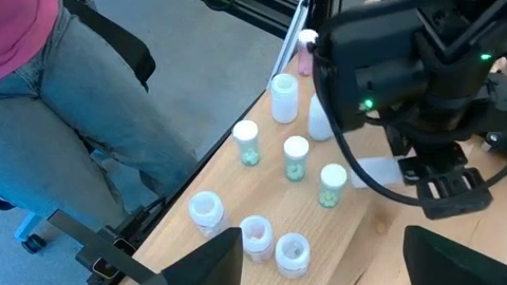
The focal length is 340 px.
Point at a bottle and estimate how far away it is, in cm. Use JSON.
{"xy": [206, 207], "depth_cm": 34.7}
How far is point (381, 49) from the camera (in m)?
0.212
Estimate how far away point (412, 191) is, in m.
0.462
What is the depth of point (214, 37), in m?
1.803
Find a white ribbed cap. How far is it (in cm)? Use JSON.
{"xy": [293, 249], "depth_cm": 32.2}
